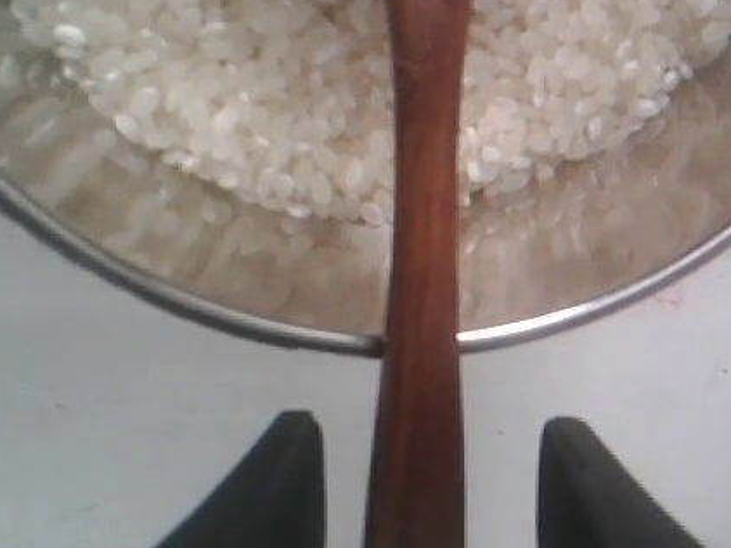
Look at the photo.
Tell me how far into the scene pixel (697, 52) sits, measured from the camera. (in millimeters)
134 millimeters.
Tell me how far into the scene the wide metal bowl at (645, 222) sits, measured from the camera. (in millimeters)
125 millimeters.
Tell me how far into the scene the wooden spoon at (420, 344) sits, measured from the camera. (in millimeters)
115 millimeters.
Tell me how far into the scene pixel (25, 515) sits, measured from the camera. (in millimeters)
197 millimeters.
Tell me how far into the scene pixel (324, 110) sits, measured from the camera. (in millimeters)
128 millimeters.
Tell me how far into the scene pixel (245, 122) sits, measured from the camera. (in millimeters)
126 millimeters.
